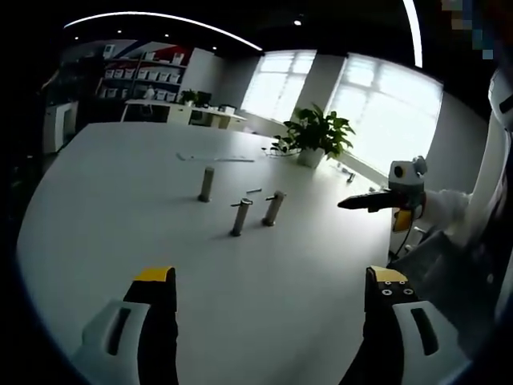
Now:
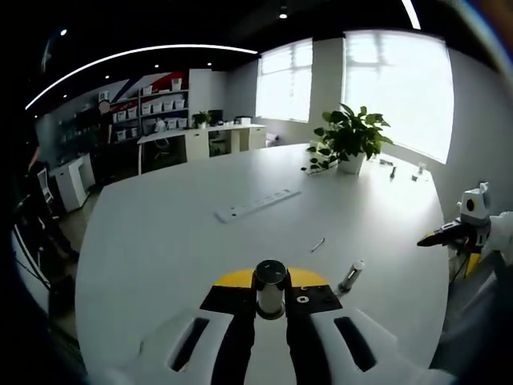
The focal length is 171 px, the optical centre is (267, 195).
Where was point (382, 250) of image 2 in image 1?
[315, 214]
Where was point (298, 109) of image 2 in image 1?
[282, 111]
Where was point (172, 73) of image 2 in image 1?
[178, 46]
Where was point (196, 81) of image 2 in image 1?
[197, 61]
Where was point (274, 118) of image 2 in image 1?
[256, 114]
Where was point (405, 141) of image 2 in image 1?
[374, 163]
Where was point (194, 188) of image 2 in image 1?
[166, 138]
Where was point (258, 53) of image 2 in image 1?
[262, 50]
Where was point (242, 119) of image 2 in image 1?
[226, 108]
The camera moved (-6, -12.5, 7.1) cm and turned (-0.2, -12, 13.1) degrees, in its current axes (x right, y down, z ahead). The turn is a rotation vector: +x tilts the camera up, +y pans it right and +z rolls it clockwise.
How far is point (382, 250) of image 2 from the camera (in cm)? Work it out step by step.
Match in image 1: (315, 214)
Lens distortion: too large to triangulate
Depth ≈ 32.9 cm
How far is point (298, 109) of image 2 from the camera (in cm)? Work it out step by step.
Match in image 1: (282, 111)
Lens distortion: too large to triangulate
Depth ≈ 306.4 cm
